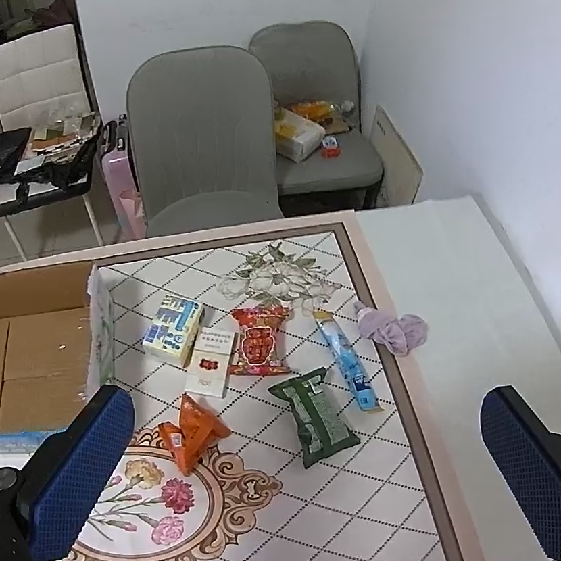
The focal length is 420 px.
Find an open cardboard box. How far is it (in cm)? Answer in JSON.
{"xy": [0, 351], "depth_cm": 53.5}
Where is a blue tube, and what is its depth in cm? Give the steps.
Position in the image: (348, 365)
Endpoints: (325, 318), (372, 410)
Apparent size = sqrt((372 - 325)**2 + (410 - 318)**2) = 103 px
Physical size ~ 14.9 cm
Depth = focal length * physical size / apparent size = 420 * 14.9 / 103 = 60.8 cm
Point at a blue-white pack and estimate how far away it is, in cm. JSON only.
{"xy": [174, 329], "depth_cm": 55.9}
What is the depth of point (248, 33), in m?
1.236
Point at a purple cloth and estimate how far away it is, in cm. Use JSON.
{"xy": [393, 331], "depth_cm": 58.6}
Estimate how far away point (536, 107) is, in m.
0.619
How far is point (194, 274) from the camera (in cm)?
66.7
